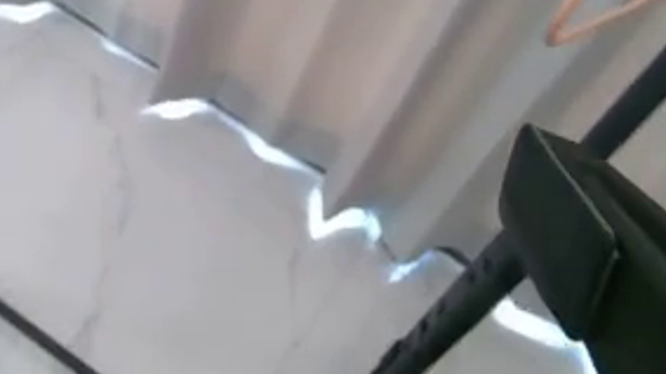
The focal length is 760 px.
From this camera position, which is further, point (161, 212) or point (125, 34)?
point (125, 34)

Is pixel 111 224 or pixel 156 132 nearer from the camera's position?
pixel 111 224

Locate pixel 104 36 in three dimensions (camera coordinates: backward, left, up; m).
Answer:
(-1.564, 0.485, 0.324)

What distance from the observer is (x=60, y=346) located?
1.07 m

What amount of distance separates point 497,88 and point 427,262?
40.5 cm

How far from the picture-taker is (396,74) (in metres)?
1.30

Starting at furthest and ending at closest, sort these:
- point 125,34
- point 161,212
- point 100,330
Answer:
point 125,34, point 161,212, point 100,330

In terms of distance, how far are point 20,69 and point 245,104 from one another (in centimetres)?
45.7

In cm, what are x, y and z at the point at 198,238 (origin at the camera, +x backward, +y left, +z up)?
(-132.4, 23.6, -9.1)

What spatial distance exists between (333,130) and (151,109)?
1.181 feet

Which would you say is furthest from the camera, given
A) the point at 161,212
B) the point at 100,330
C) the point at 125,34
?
the point at 125,34

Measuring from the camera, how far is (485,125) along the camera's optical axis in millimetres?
1254

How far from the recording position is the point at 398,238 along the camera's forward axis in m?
1.44

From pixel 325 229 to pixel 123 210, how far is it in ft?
1.27

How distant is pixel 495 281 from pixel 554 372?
3.106 ft

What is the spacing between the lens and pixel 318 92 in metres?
1.44

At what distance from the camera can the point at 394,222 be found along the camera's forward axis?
1.45 metres

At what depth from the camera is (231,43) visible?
145.2cm

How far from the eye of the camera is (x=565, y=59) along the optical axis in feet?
3.74

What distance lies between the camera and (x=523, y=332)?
4.876 feet

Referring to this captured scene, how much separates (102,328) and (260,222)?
383 millimetres

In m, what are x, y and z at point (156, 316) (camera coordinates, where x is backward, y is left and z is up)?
(-1.186, 0.280, -0.206)
